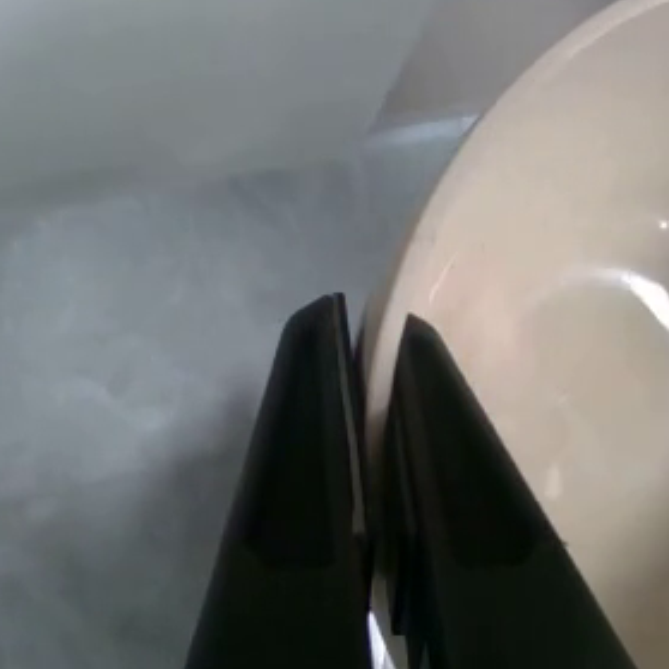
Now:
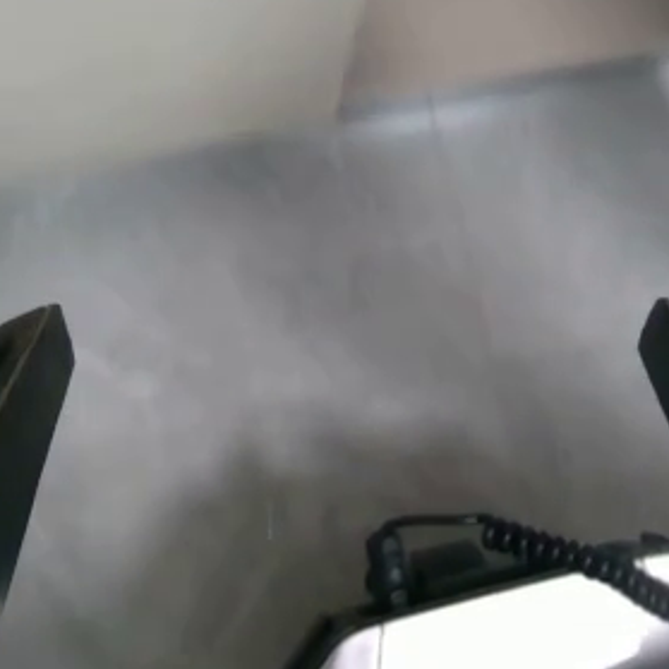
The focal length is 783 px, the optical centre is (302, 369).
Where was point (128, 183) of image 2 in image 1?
[134, 204]
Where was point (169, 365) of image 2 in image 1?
[181, 402]
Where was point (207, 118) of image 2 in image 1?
[224, 157]
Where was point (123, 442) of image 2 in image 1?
[135, 483]
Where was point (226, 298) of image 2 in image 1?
[241, 329]
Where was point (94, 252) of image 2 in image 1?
[99, 281]
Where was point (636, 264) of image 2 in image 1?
out of view
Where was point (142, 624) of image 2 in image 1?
out of view
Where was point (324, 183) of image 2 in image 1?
[345, 202]
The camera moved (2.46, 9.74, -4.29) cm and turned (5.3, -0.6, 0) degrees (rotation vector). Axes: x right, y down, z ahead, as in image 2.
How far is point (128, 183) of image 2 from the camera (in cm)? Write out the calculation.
Match in image 1: (134, 204)
Lens distortion: small
With the camera's turn undone = (134, 204) rotated by (-5.3, 0.6, 0) degrees = (145, 279)
Parallax in y = 279 - 183 = 96 px
Pixels from centre = 279 - 369 = -90 px
Depth = (focal length × move down - pixels from centre × move ahead) / parallax = (783 × 9.74 - (-90) × (-4.29)) / 96 = (7626.42 - 386.1) / 96 = 7240.32 / 96 = 75.4 cm
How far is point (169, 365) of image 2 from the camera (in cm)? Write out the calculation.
Match in image 1: (181, 402)
Lens distortion: small
With the camera's turn undone = (181, 402) rotated by (-5.3, 0.6, 0) degrees = (188, 475)
Parallax in y = 475 - 365 = 110 px
Pixels from centre = 475 - 369 = 106 px
Depth = (focal length × move down - pixels from centre × move ahead) / parallax = (783 × 9.74 - 106 × (-4.29)) / 110 = (7626.42 - (-454.74)) / 110 = 8081.16 / 110 = 73.5 cm
